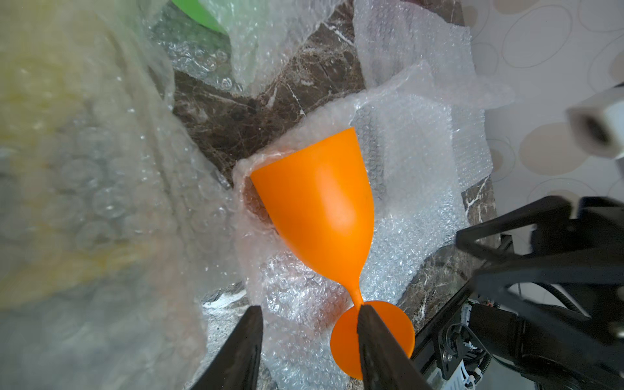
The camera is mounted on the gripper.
Input: Which lateral direction decreases the gripper's distance from the bubble wrap tube at [393, 25]?
A: right
B: left
Output: A
Input: Does 63cm of forward motion undershoot the bubble wrap tube at [393, 25], in terms of where the gripper's fingertips end up?
A: Yes
B: No
Output: B
